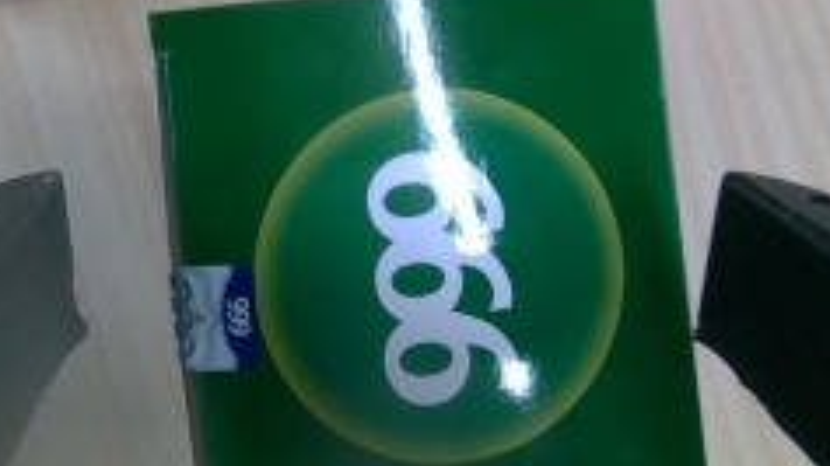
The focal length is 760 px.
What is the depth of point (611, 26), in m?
0.11
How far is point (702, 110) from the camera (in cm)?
19.2
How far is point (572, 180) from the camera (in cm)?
11.3
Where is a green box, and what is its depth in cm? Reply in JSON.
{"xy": [432, 296], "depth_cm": 11.2}
